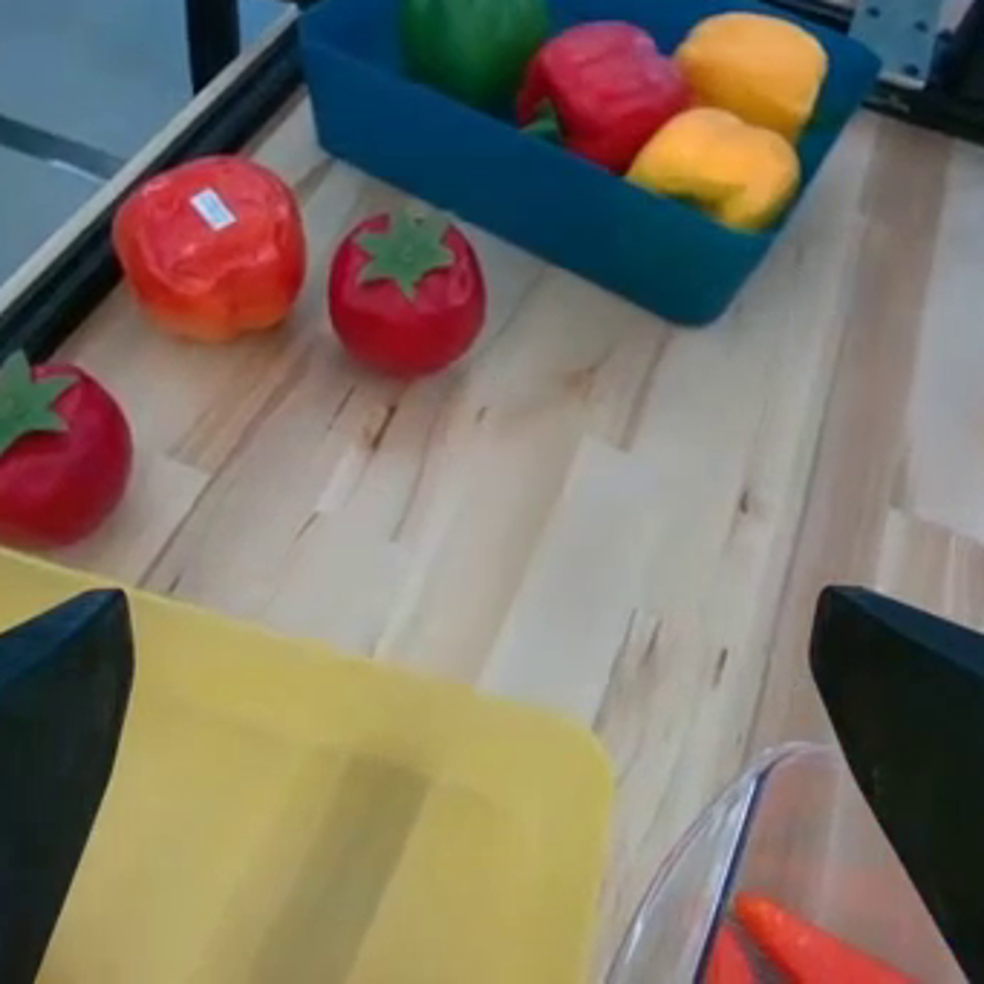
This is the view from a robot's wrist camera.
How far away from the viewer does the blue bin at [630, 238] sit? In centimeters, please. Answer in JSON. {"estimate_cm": 42.7}
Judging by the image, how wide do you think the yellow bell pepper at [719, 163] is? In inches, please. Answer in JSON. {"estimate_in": 2.6}
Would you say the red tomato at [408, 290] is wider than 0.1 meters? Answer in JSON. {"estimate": false}
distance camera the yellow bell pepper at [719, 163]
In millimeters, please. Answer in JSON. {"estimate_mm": 413}
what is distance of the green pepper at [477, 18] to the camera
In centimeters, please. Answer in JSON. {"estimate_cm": 47.3}
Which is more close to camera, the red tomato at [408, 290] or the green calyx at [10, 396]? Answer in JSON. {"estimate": "green calyx"}
